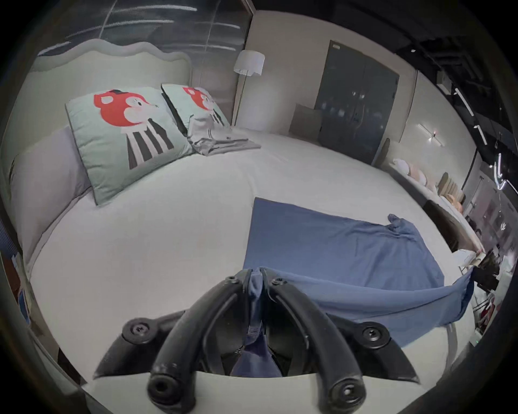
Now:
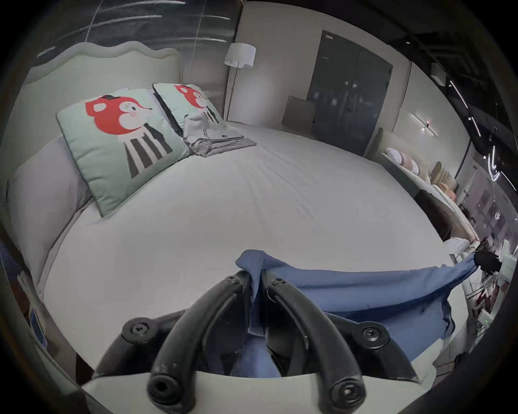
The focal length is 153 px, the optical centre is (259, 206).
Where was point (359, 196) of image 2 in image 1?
[365, 202]
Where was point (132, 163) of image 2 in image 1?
[132, 155]
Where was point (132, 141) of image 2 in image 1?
[134, 133]
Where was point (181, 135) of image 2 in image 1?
[185, 134]
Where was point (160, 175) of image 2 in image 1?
[160, 169]
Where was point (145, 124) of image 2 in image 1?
[149, 119]
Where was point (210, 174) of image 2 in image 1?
[210, 172]
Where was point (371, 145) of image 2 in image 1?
[378, 156]
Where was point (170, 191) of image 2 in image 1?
[167, 185]
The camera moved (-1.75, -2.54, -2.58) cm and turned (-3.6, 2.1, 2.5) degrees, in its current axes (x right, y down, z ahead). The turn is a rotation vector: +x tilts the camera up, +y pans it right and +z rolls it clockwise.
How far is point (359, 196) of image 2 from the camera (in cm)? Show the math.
Same point in image 1: (365, 202)
Lens distortion: too large to triangulate
Depth by eye ≈ 53.7 cm
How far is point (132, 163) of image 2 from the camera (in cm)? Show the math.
Same point in image 1: (132, 155)
Lens distortion: too large to triangulate
Depth by eye ≈ 31.4 cm
